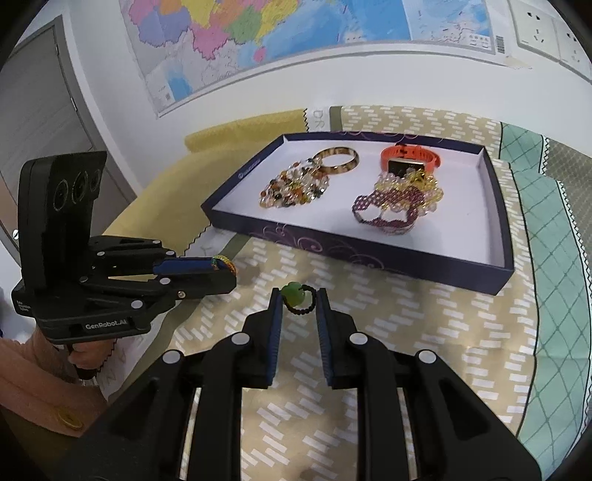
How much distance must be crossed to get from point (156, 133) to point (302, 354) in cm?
93.2

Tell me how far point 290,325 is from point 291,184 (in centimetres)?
16.5

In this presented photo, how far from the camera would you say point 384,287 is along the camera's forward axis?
0.503 ft

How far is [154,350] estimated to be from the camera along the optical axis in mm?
161

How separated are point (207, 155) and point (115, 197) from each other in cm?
113.2

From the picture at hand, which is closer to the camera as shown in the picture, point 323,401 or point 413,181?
point 323,401

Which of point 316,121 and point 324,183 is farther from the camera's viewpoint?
point 316,121

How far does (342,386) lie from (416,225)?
0.156m

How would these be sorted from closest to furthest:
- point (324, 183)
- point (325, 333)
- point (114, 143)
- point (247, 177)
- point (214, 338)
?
point (325, 333) → point (214, 338) → point (324, 183) → point (247, 177) → point (114, 143)

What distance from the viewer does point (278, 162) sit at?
0.320 meters

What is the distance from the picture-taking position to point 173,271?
147mm

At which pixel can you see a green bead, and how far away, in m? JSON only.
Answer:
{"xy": [294, 291], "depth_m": 0.126}

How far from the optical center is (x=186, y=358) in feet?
0.227

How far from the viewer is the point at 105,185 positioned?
1023 millimetres

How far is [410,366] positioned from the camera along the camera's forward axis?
0.219ft

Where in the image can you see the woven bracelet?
(223, 262)

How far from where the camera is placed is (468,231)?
15.8 cm

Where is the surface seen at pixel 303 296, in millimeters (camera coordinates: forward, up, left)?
(126, -33, -3)

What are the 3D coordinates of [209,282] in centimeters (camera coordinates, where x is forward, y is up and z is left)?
(14.3, -3.0, 5.9)
